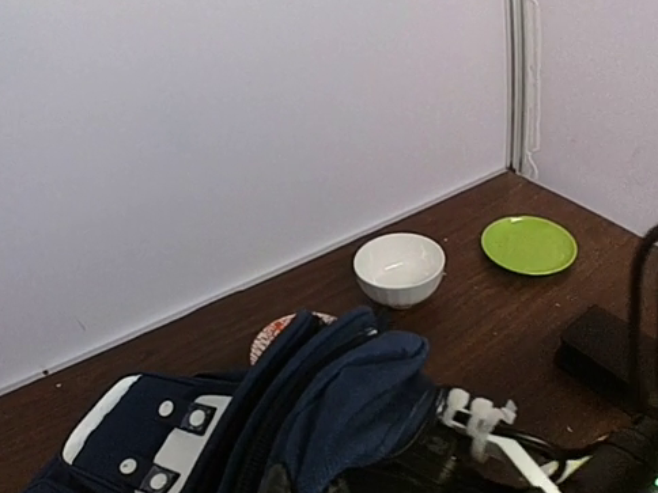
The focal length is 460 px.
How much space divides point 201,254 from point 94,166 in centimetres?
21.1

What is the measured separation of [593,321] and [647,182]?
1.194 ft

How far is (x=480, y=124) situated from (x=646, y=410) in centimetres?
77.7

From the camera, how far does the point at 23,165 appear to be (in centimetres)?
47.8

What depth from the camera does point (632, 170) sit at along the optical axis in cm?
69.6

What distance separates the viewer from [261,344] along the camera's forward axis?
1.712ft

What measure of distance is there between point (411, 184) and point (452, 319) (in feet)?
1.019

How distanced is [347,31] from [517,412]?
0.552 metres

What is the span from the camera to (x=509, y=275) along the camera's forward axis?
0.637 meters

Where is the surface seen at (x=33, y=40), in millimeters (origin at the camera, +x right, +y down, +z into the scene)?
(-343, -246, 421)

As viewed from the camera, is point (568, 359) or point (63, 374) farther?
point (63, 374)

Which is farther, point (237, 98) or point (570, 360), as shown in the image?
point (237, 98)

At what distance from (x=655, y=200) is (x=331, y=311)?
60.5 cm

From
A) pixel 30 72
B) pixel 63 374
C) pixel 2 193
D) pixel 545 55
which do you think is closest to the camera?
pixel 30 72

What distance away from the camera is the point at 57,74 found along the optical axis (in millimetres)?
455

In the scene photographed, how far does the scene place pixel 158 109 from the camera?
21.28 inches

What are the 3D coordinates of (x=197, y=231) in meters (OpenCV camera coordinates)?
(-0.190, -0.022, 0.645)

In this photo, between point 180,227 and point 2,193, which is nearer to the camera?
point 2,193

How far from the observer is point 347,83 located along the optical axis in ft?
2.168

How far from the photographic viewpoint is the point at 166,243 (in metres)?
0.627

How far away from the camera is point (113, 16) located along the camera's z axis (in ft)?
1.509

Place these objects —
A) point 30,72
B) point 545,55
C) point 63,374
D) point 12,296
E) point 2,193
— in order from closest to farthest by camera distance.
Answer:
point 30,72 < point 2,193 < point 12,296 < point 63,374 < point 545,55

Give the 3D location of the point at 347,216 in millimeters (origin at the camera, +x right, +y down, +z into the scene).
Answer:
(31, -50, 771)
